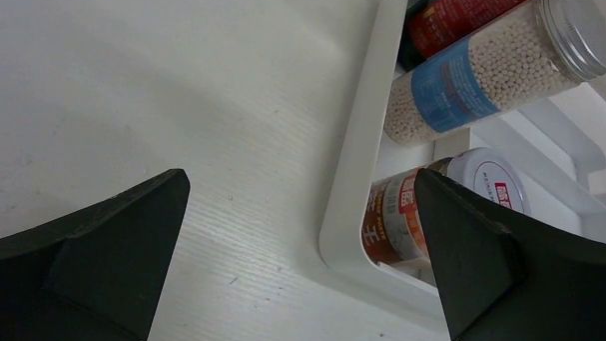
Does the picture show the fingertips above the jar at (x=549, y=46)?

No.

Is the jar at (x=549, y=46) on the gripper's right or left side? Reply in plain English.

From what I can see, right.

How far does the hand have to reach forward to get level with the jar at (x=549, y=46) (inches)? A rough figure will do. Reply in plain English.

About 4 inches.

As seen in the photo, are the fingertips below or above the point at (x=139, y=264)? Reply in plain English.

The fingertips appear above the point at (x=139, y=264) in the photo.

